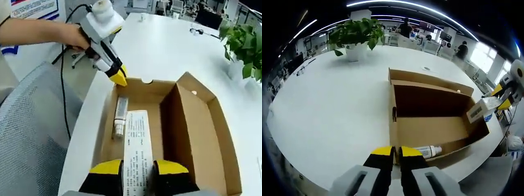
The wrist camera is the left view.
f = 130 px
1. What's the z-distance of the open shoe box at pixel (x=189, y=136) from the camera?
22.2 cm
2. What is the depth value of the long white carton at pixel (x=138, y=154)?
11.6 cm
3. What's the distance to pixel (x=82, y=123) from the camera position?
33.3 cm
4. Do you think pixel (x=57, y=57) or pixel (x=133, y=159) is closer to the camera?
pixel (x=133, y=159)
